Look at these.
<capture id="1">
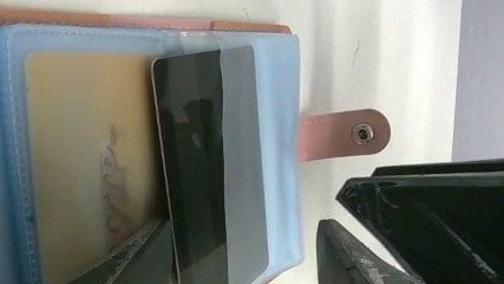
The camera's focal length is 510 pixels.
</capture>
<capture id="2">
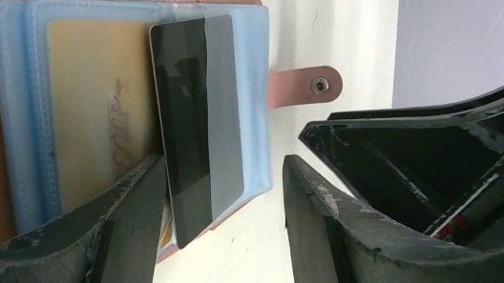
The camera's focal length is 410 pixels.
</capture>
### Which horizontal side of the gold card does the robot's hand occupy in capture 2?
right

